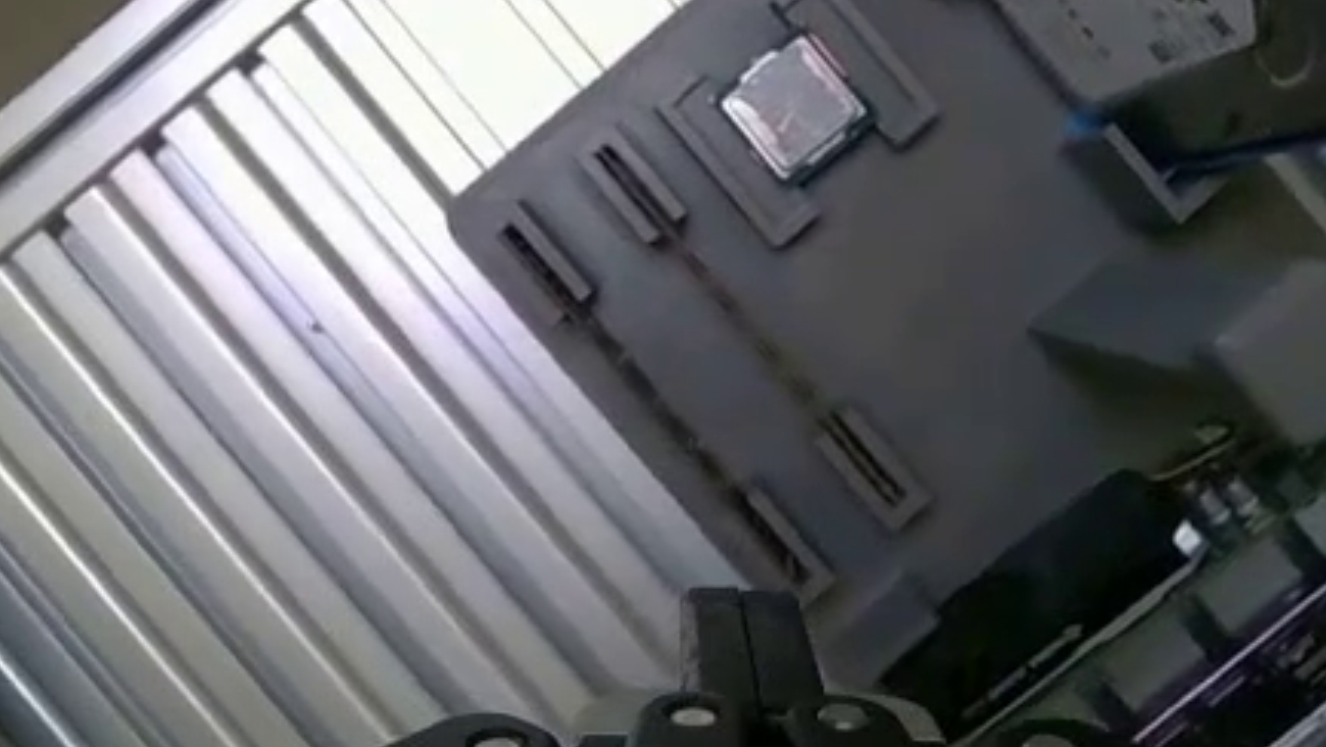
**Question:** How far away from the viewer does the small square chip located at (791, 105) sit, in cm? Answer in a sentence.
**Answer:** The small square chip located at (791, 105) lies at roughly 35.7 centimeters from the camera.

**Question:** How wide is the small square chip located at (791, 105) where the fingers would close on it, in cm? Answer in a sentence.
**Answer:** The small square chip located at (791, 105) is roughly 3.4 centimeters across.

